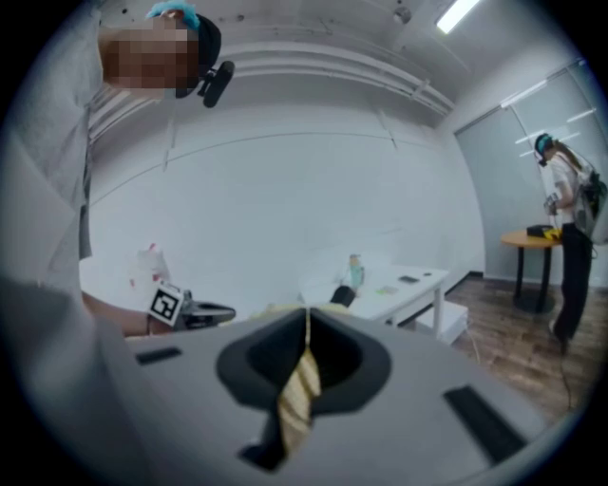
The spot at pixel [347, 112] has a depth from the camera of 132.0 cm.
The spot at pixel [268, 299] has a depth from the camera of 107.3 cm.
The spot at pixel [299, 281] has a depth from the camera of 112.3 cm.
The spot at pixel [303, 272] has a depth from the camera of 113.2 cm.
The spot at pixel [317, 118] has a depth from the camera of 124.7 cm.
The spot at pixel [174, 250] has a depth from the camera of 95.7 cm.
